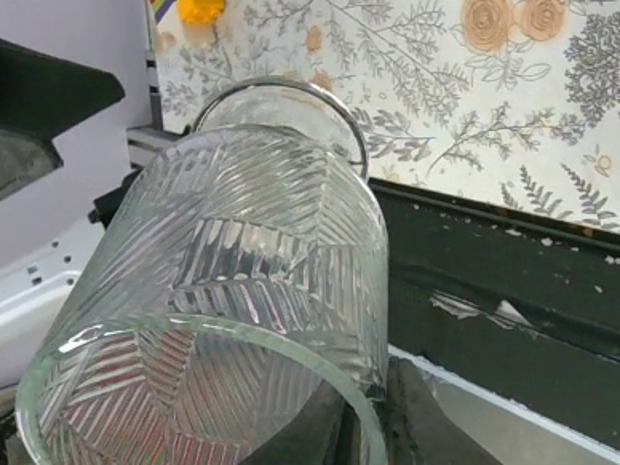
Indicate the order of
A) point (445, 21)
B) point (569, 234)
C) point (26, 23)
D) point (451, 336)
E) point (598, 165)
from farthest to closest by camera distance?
point (26, 23) → point (451, 336) → point (445, 21) → point (569, 234) → point (598, 165)

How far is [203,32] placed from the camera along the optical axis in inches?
26.95

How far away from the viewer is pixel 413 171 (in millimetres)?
498

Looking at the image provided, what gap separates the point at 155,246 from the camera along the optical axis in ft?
0.42

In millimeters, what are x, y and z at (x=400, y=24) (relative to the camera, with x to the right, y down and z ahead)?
(63, -141, 479)

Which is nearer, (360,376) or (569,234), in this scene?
(360,376)

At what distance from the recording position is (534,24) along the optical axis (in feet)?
1.29

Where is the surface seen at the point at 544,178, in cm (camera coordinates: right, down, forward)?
(14.1, -3.3, 40.7)

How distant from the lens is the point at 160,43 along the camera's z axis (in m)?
0.78

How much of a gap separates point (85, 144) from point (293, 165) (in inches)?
30.72

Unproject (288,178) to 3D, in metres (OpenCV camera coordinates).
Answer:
(-0.004, -0.011, 0.147)

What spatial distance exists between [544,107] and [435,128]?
90 millimetres

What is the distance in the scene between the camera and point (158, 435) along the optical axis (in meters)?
0.15

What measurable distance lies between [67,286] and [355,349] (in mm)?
490

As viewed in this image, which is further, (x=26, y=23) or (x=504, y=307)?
(x=26, y=23)

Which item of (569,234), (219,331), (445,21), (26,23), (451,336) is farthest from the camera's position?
(26,23)

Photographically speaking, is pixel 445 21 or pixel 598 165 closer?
pixel 598 165

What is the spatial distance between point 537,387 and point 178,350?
33.9 centimetres

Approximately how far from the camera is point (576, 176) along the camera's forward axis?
38.9 cm

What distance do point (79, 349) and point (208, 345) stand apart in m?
0.04

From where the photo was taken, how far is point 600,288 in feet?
1.27

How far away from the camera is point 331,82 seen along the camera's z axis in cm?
55.2

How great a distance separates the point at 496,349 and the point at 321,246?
35.7 cm
